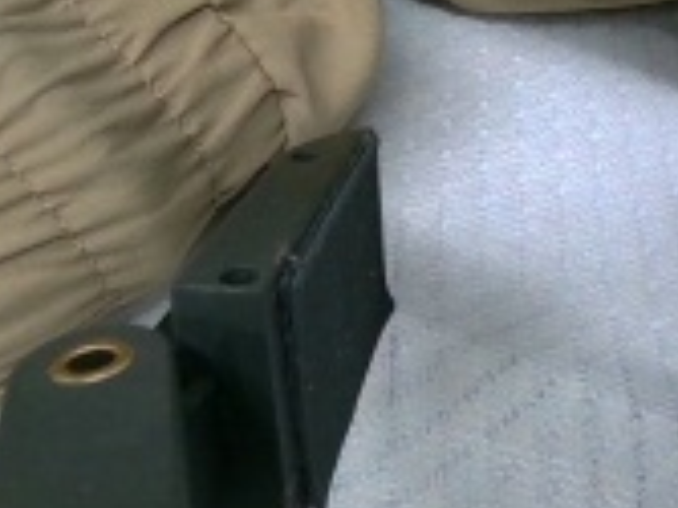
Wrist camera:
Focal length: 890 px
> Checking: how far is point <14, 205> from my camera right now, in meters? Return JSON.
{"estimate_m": 0.124}
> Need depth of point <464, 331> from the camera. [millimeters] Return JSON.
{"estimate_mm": 127}
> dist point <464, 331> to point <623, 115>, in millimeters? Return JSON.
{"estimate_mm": 49}
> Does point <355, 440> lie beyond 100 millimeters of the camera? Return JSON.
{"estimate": true}
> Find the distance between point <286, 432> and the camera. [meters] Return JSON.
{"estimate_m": 0.075}
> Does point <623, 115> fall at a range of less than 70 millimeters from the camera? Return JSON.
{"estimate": false}
